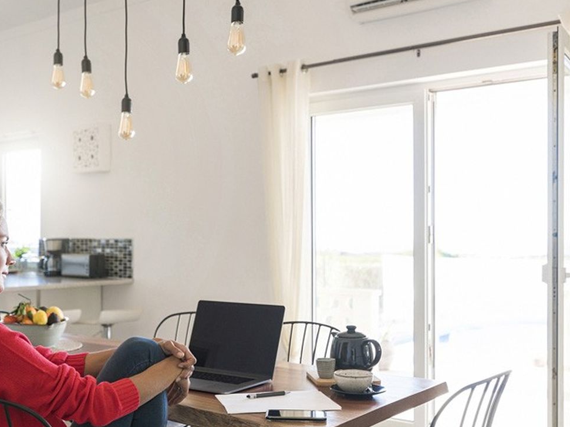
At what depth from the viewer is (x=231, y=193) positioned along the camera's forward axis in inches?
175

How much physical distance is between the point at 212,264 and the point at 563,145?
2491 mm

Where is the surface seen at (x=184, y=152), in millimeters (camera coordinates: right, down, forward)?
(-674, -409, 4695)

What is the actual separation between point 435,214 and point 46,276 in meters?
2.85

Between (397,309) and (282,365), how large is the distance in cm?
175

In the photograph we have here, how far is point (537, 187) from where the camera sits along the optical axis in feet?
12.8

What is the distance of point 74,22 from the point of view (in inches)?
211

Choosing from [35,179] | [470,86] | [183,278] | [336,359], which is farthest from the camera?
[35,179]

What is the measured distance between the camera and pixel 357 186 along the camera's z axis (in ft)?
13.4

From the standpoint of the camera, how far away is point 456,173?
13.0ft

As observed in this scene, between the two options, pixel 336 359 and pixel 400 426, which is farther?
pixel 400 426

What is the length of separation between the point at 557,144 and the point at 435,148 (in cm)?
134

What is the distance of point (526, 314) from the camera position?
3.97 m

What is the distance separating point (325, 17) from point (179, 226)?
165 centimetres

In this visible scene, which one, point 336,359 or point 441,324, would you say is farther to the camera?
point 441,324

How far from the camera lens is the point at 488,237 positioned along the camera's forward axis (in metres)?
3.98

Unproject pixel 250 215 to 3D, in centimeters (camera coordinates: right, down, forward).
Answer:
(-21, 1, 435)

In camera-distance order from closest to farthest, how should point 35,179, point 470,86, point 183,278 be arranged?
1. point 470,86
2. point 183,278
3. point 35,179

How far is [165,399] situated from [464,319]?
107 inches

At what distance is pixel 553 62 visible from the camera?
258 cm

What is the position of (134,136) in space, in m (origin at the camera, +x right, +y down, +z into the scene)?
(-1.07, -0.55, 4.99)

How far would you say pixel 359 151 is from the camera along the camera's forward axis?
13.4 ft
